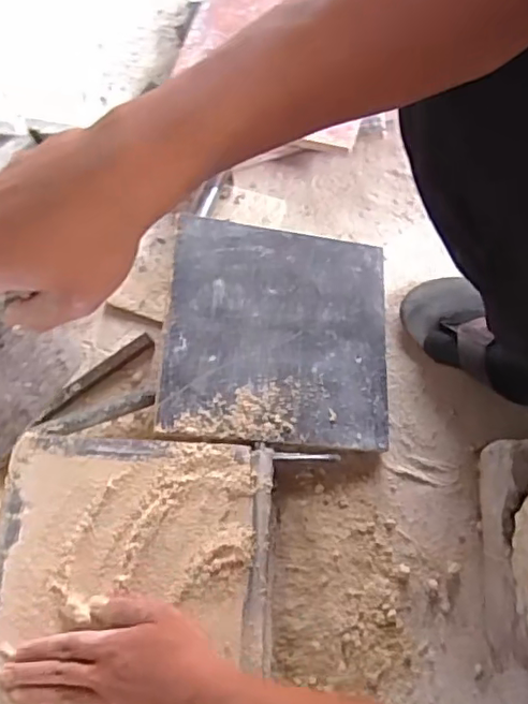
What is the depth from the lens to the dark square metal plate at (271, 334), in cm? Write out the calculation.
Edge pixels: (276, 229), (276, 450)
Actual span parallel to the image plane ≈ 24.4 cm
Apparent span = 450 - 229 = 221 px
Focal length ≈ 610 px
Depth = focal length * actual span / apparent span = 610 * 24.4 / 221 = 67.3 cm
